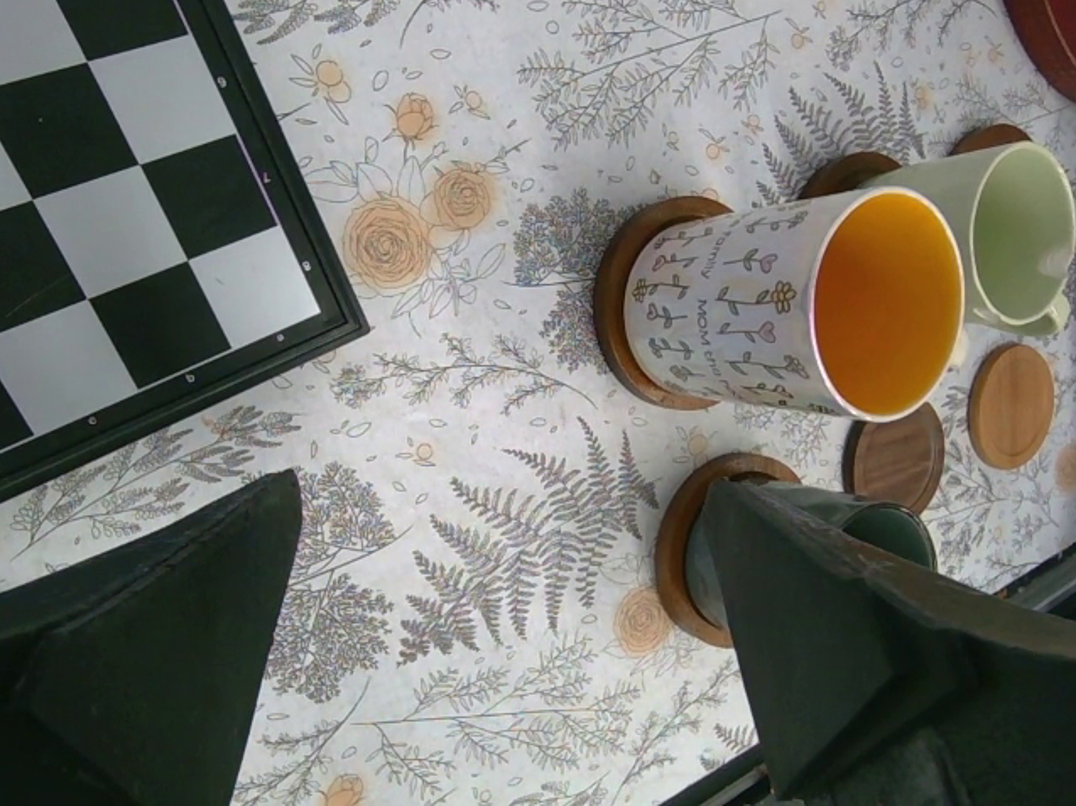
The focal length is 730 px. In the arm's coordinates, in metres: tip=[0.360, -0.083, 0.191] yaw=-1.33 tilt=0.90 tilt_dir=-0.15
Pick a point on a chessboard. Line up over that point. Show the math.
Chessboard: pixel (71, 272)
Going straight down, the gripper lands at: (328, 429)
Gap right in the picture ~ -0.090 m
Gap up in the picture ~ 0.059 m
Picture right, in the arm's axes = (cos(yaw), sin(yaw)) = (cos(-1.33), sin(-1.33)) = (0.238, -0.971)
Picture up, in the arm's axes = (-sin(yaw), cos(yaw)) = (0.971, 0.238)
Move = gap right * picture right + gap up * picture up = -0.090 * (0.238, -0.971) + 0.059 * (0.971, 0.238) = (0.036, 0.101) m
Target = tip + move = (0.360, -0.083) + (0.036, 0.101) = (0.396, 0.018) m
Length of the move = sqrt(0.036**2 + 0.101**2) = 0.107 m
Lined up before moving (within 0.02 m)? 0.107 >= 0.02, so no
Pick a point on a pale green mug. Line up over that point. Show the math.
Pale green mug: pixel (967, 185)
Going straight down, the gripper lands at: (328, 429)
Gap right in the picture ~ 0.275 m
Gap up in the picture ~ 0.111 m
Picture right, in the arm's axes = (cos(yaw), sin(yaw)) = (cos(-1.33), sin(-1.33)) = (0.238, -0.971)
Picture up, in the arm's axes = (-sin(yaw), cos(yaw)) = (0.971, 0.238)
Move = gap right * picture right + gap up * picture up = 0.275 * (0.238, -0.971) + 0.111 * (0.971, 0.238) = (0.173, -0.241) m
Target = tip + move = (0.360, -0.083) + (0.173, -0.241) = (0.533, -0.324) m
Length of the move = sqrt(0.173**2 + (-0.241)**2) = 0.297 m
Lined up before moving (within 0.02 m)? 0.297 >= 0.02, so no
